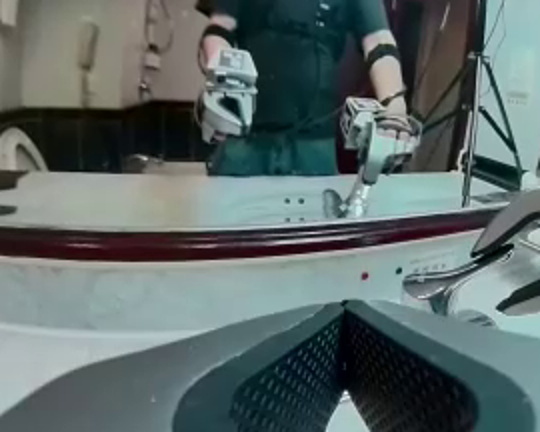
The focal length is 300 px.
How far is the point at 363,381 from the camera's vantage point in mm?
100

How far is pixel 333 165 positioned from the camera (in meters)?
0.960

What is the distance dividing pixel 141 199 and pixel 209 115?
0.326 metres

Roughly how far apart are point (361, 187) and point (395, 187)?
1.399 ft

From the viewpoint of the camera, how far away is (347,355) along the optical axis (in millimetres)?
108

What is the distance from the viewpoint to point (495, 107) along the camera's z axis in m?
0.686

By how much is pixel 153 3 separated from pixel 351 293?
2173 millimetres

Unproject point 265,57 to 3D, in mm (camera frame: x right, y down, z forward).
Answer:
(-28, -430, 758)

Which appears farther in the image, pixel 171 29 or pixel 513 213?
pixel 171 29

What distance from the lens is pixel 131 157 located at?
1.783m

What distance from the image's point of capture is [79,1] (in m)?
1.215

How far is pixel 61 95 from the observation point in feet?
4.620

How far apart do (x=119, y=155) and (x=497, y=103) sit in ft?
5.817

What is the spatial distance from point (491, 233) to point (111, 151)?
178.6cm

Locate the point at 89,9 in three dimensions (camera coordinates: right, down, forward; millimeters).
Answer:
(-978, -973, 1249)

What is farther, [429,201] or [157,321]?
[429,201]

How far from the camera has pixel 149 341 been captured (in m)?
0.347

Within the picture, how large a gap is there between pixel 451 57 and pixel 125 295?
1.718 m

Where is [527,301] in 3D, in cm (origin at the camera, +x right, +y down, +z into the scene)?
(21.6, 8.7, 20.7)

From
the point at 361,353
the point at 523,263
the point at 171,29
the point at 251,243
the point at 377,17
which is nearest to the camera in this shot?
the point at 361,353

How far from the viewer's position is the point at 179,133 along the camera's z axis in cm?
212.8

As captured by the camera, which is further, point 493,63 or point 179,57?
point 179,57

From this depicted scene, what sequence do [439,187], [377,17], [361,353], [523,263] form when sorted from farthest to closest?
[439,187] > [377,17] > [523,263] > [361,353]
